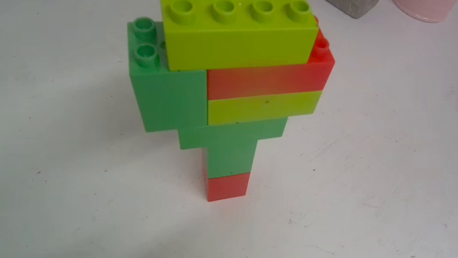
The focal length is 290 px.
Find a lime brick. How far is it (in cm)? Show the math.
Location: (245, 22)
Opposite edges: (163, 21), (312, 15)
Apparent span = sqrt((312 - 163)^2 + (21 - 15)^2) = 149 px
Physical span ≈ 5.9 cm
Distance = focal length * physical span / apparent span = 290 * 5.9 / 149 = 11.5 cm
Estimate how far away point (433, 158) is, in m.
0.307
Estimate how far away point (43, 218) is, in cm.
21.3
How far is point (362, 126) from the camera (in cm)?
31.2
